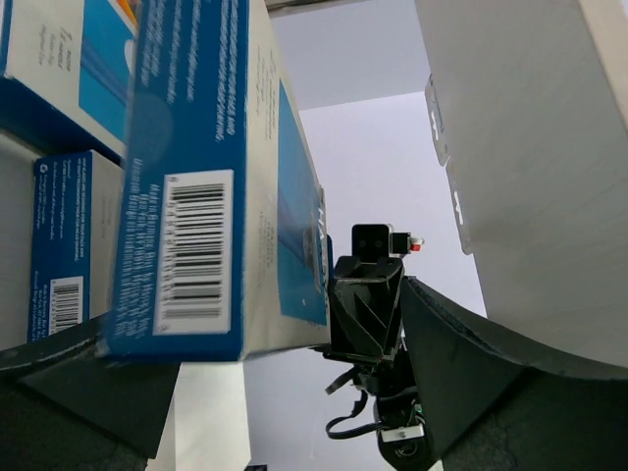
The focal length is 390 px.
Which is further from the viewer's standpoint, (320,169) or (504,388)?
(320,169)

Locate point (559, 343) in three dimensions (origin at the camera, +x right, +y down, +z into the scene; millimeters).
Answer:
(136, 57, 209)

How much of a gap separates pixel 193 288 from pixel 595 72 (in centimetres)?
17.3

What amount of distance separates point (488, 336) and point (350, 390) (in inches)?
28.93

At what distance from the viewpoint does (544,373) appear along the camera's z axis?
6.0 cm

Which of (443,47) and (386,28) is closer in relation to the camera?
(443,47)

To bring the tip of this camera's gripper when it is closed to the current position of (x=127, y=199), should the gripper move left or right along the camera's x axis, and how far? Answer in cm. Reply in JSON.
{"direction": "left", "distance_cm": 3.3}

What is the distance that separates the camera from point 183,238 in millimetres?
75

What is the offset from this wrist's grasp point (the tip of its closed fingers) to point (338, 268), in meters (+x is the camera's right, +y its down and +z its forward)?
(0.031, 0.011, 0.234)

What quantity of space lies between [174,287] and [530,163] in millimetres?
210

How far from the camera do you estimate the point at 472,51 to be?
27.2cm

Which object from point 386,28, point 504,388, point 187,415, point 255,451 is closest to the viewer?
point 504,388

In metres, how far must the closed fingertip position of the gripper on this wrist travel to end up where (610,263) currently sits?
0.131

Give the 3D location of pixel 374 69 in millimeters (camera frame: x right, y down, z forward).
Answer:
(121, -331, 745)

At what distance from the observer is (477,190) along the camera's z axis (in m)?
0.306

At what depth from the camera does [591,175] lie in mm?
163

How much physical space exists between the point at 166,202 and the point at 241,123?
2.3cm

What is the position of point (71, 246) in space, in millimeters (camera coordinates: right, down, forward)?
(-122, 3, 194)

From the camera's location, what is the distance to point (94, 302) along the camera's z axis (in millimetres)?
191

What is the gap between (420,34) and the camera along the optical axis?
662 millimetres

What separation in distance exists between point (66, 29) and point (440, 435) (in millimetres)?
244

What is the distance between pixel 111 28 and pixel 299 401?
712 millimetres

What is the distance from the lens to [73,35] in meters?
0.200

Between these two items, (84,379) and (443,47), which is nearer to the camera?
(84,379)

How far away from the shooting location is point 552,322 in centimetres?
21.3

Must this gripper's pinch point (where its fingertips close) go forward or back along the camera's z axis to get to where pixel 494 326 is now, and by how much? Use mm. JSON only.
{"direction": "back", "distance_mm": 55}

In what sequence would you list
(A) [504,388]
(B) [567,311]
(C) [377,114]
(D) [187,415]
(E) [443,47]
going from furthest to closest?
(C) [377,114] → (D) [187,415] → (E) [443,47] → (B) [567,311] → (A) [504,388]
